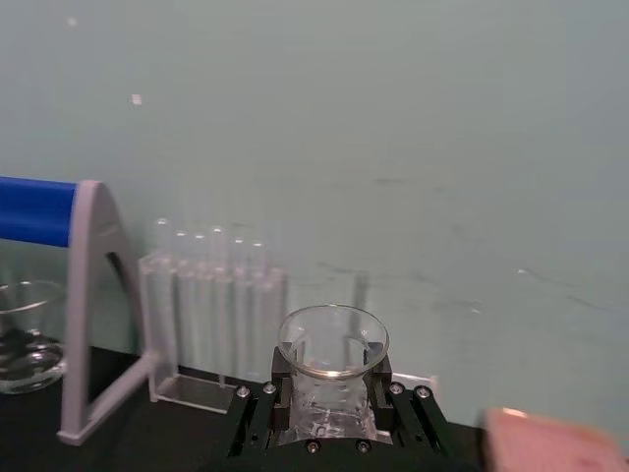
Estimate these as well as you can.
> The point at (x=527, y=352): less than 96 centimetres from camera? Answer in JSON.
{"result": true}
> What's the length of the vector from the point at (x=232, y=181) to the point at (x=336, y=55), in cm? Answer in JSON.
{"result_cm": 17.9}
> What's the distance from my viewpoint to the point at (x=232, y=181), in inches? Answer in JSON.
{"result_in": 17.8}
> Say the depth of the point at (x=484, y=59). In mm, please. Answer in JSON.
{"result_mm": 351}
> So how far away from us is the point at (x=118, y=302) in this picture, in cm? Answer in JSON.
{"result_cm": 54.9}
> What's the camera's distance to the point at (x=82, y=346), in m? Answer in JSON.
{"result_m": 0.402}
